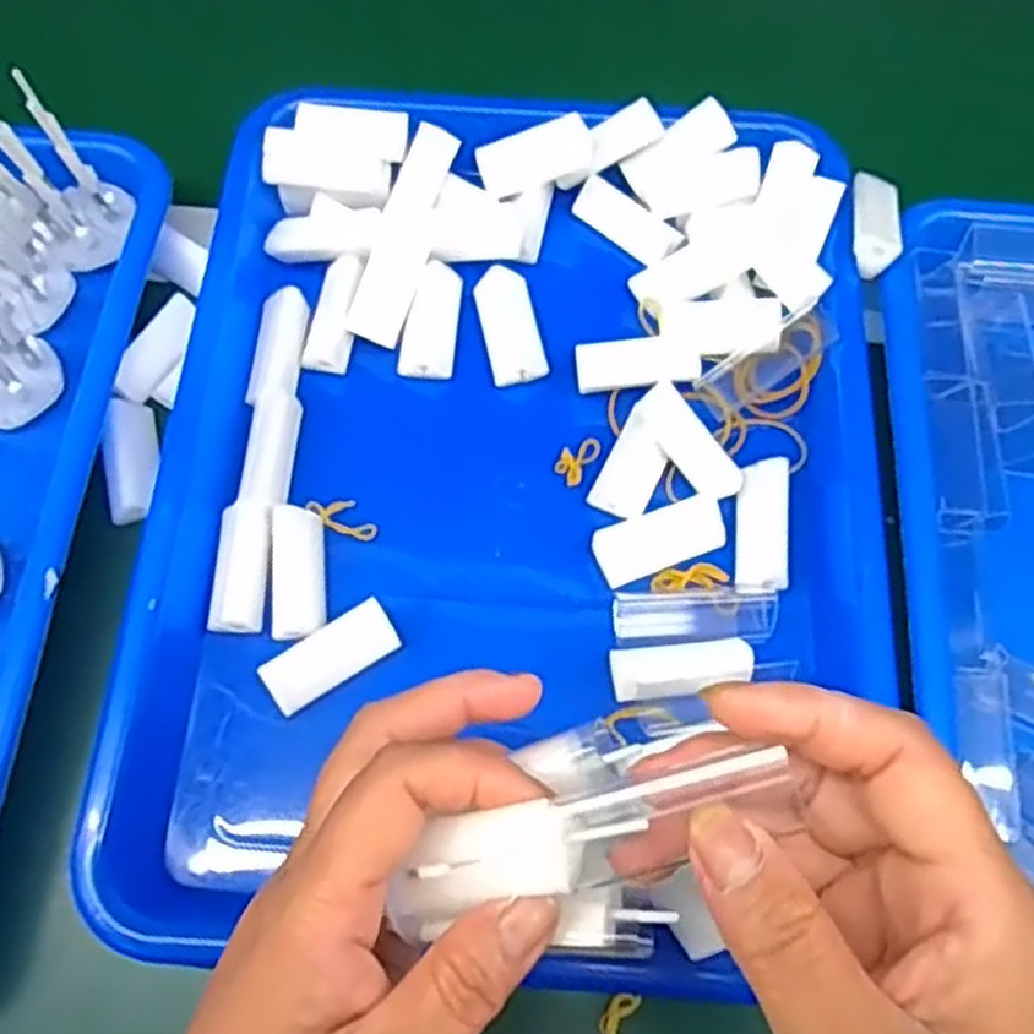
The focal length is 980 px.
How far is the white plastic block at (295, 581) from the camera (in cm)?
34.7
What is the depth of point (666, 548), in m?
0.348
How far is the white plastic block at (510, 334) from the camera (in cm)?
38.3
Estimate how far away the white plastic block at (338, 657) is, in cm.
33.2
